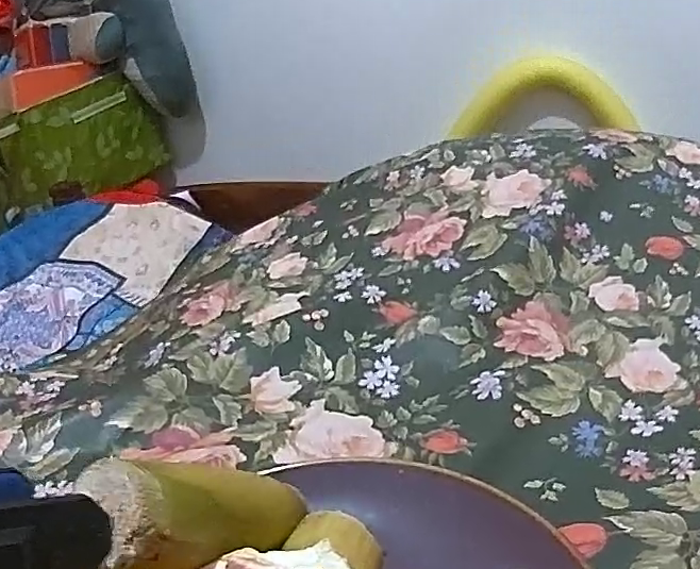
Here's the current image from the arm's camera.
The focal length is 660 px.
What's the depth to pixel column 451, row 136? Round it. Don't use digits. One hundred forty-three centimetres.
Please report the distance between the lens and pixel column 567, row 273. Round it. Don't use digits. Forty-three centimetres.
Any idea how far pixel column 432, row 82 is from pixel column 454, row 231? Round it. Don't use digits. One hundred one centimetres.
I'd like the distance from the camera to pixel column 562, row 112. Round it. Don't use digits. One hundred thirty centimetres.
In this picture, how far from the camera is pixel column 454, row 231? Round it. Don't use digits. Fifty centimetres.
